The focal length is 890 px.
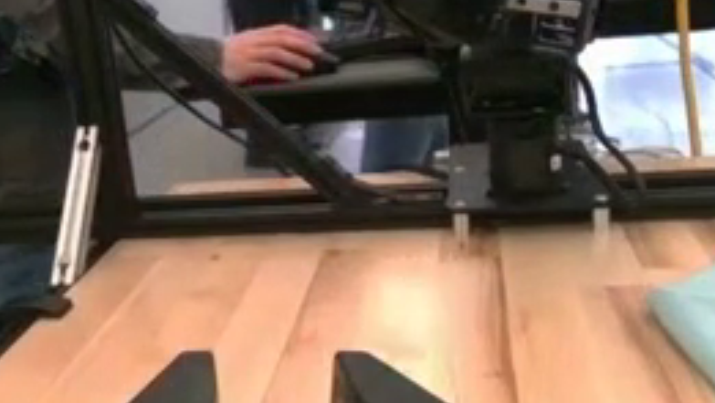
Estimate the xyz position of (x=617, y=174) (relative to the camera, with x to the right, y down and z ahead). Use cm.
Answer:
(21.2, -2.2, 79.3)

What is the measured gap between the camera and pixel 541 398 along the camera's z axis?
19.77 inches

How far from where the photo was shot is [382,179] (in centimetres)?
88.8

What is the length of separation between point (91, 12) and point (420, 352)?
1.378 ft

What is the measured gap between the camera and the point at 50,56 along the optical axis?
91.6cm

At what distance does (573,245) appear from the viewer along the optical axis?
726 millimetres

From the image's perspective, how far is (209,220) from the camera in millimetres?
811

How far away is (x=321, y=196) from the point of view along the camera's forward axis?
827mm

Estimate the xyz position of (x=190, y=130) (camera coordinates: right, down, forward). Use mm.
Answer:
(-183, -77, 956)

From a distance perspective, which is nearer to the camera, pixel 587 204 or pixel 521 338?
pixel 521 338

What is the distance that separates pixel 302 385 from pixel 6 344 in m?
0.23

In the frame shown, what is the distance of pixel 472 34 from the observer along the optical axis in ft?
1.90

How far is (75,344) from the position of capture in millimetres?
599

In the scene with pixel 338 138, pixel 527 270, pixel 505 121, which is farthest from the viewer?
pixel 338 138

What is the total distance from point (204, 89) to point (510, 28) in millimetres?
289

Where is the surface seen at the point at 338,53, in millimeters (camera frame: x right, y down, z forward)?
(-32, -204, 1255)

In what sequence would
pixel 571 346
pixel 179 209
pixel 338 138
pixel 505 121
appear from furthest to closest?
1. pixel 338 138
2. pixel 179 209
3. pixel 505 121
4. pixel 571 346

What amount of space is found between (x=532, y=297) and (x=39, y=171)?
56.8 centimetres

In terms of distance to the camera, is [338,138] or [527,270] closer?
[527,270]

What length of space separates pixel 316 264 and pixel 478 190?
0.517 feet

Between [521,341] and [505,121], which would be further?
[505,121]

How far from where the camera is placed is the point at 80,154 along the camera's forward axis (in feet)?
2.53

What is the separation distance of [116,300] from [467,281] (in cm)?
26.6
